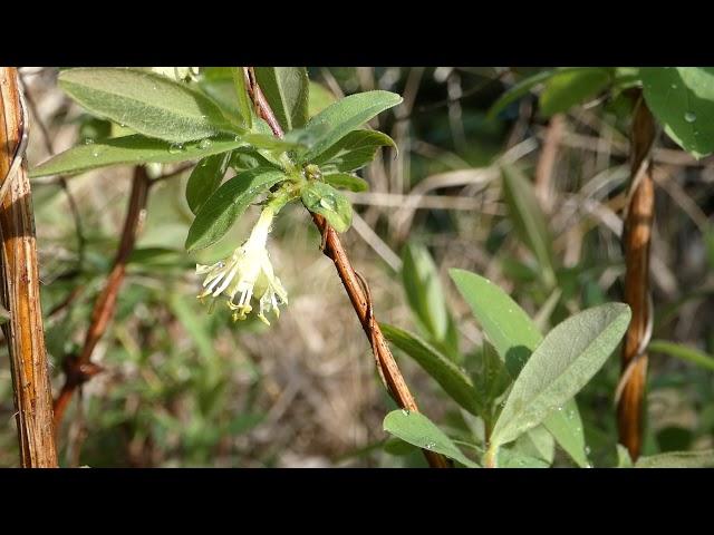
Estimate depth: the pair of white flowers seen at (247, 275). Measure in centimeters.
The pair of white flowers seen at (247, 275) appears at a camera distance of 22 centimeters.
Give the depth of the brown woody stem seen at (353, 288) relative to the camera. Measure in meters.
From the lens, the brown woody stem seen at (353, 288) is about 0.21 meters away.
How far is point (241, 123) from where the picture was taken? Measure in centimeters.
The camera is separated from point (241, 123) by 20 centimeters.
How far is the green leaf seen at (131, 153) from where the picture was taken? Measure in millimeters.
In camera coordinates, the green leaf seen at (131, 153) has a depth of 208 millimeters.
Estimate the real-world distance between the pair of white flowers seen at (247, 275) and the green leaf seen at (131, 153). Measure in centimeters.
The pair of white flowers seen at (247, 275) and the green leaf seen at (131, 153) sit about 3 centimeters from each other.
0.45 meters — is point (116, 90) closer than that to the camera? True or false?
True.
